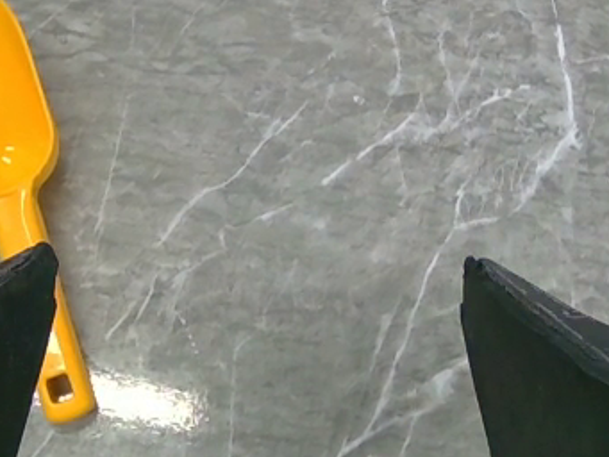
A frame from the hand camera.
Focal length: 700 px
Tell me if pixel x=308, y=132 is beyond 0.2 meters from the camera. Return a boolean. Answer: true
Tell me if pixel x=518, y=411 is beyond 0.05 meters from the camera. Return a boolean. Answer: true
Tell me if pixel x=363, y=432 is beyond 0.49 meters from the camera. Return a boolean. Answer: false
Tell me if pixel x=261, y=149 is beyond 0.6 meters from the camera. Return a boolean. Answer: false
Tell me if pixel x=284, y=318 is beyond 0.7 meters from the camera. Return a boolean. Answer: false
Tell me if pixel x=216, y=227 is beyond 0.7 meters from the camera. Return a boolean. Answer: false
